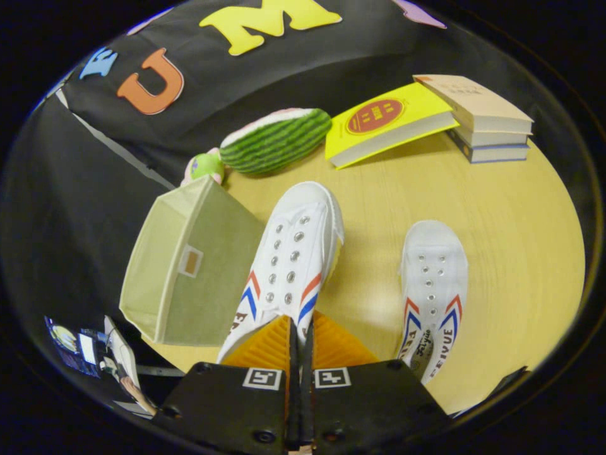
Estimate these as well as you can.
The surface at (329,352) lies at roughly 3.4 inches from the camera.
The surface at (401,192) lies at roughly 12.4 inches from the camera.
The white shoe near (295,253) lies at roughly 6.0 inches from the camera.
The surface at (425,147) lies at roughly 13.3 inches from the camera.
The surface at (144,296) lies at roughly 11.1 inches from the camera.
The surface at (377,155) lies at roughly 15.0 inches from the camera.
